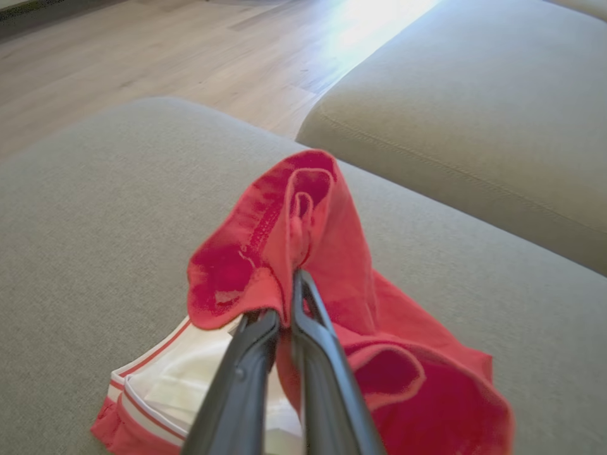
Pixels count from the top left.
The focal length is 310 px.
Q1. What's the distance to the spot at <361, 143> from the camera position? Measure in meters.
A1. 0.543 meters

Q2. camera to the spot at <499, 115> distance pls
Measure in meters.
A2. 0.547 meters

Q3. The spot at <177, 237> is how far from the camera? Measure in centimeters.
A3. 30.6 centimeters

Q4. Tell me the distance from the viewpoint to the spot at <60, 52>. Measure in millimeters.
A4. 1478 millimeters

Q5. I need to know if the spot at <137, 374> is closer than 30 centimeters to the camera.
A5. yep

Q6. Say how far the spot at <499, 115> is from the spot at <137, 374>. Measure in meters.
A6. 0.629 meters

